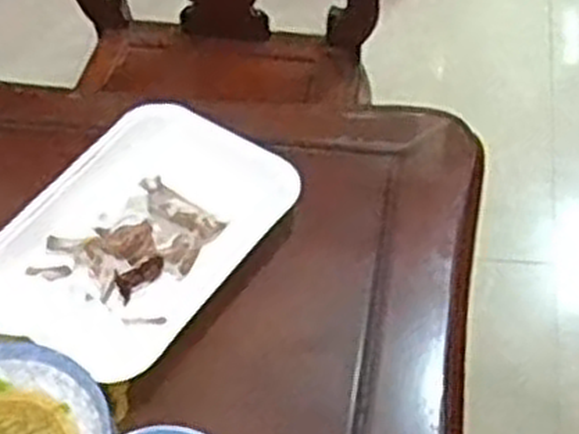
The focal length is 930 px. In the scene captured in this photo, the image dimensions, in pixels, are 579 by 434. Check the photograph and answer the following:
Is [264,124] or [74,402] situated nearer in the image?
[74,402]

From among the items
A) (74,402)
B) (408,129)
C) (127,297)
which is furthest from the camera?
(408,129)

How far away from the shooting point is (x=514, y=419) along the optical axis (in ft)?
4.85

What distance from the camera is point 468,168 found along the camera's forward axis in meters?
0.82

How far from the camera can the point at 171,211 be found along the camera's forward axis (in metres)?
0.80

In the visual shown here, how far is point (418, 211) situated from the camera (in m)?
0.81

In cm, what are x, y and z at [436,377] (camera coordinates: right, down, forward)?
(11.1, 12.1, 69.6)

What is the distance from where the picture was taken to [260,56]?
1.49 m

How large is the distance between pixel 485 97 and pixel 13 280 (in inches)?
56.58

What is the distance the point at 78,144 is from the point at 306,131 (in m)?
0.21

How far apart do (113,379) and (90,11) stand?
36.41 inches

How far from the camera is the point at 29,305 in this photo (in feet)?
2.41

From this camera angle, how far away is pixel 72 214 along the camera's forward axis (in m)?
0.80

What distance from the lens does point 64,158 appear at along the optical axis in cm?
88.7

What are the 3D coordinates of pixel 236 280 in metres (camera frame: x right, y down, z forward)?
(-0.044, 0.053, 0.776)

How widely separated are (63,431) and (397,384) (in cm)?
25.1

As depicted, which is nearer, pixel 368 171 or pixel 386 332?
pixel 386 332

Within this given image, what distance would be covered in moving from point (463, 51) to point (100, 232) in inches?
54.11

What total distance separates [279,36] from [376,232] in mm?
731

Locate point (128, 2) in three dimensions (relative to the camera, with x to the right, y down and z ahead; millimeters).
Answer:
(-250, -333, 1475)

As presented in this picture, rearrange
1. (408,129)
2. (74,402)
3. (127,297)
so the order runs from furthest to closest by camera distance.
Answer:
(408,129) → (127,297) → (74,402)

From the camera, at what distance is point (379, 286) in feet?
2.51
